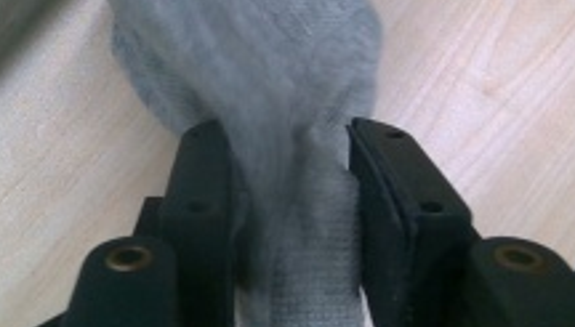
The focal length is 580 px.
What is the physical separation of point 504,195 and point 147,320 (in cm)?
16.1

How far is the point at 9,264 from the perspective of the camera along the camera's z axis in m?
0.149

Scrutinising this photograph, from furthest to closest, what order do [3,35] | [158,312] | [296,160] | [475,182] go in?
[475,182] > [3,35] > [296,160] > [158,312]

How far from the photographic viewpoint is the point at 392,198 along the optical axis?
0.086 meters

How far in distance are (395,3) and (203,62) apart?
9.1 centimetres

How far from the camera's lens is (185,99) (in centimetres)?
12.7

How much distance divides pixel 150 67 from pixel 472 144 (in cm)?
10.8

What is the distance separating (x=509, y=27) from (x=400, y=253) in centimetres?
13.1

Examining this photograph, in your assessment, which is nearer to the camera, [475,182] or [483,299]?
[483,299]

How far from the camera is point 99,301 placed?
0.062m

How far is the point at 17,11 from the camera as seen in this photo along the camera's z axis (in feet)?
0.456

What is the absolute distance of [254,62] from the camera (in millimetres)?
106

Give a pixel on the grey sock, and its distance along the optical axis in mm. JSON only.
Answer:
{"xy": [232, 22], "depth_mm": 106}

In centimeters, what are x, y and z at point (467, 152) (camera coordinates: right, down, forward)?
(5.6, -0.4, 18.9)

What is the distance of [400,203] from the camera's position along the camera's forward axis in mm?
83

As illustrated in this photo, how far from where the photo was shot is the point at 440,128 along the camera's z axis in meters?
0.185

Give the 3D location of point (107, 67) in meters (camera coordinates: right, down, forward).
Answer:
(-0.048, -0.025, 0.149)

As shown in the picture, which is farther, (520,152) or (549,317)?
(520,152)
